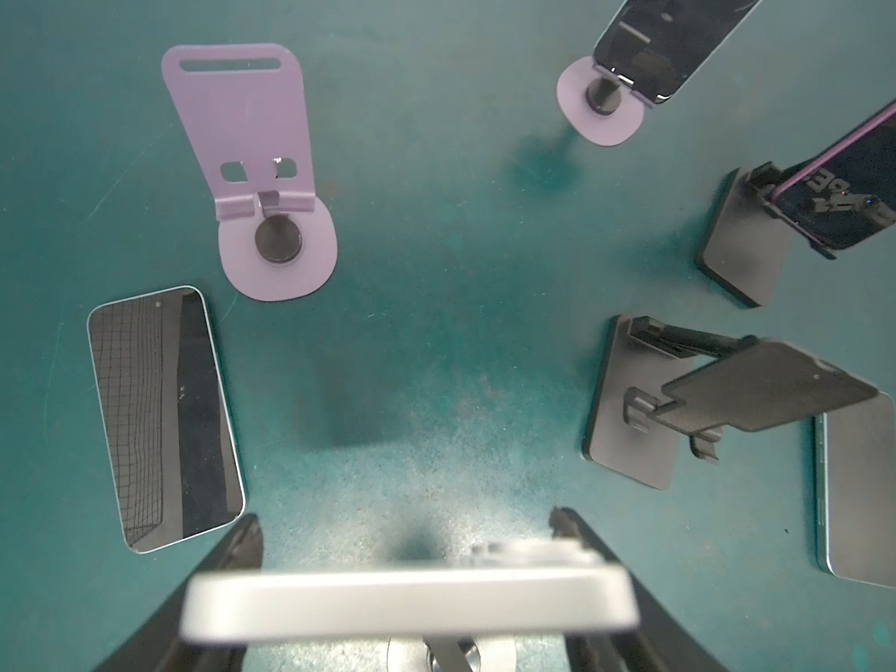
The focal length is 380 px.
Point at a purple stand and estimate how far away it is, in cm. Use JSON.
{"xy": [242, 116], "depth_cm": 18.5}
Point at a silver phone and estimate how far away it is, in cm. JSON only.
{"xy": [410, 605], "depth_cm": 5.2}
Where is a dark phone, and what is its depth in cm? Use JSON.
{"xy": [166, 419], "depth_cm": 24.2}
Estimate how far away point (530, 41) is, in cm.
35.3
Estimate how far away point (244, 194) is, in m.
0.225
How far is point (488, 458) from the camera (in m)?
0.276
